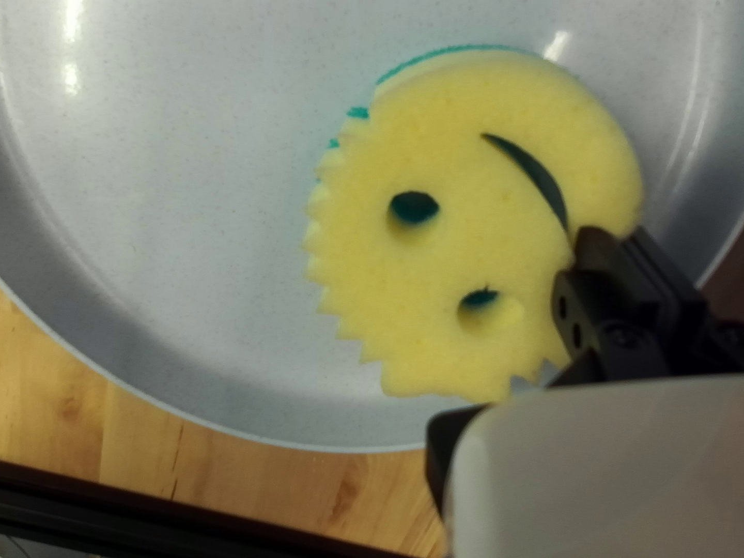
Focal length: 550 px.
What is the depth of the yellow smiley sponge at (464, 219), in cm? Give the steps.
True size ≈ 9.9 cm
Edge pixels: (381, 386), (544, 59)
Size in pixels = √((544 - 381)² + (386 - 59)²) = 365 px
Depth = focal length · true size / size in pixels = 550 · 9.9 / 365 = 14.9 cm
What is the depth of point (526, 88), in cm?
13.3
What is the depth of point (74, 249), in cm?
19.5
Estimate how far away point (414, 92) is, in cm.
13.3
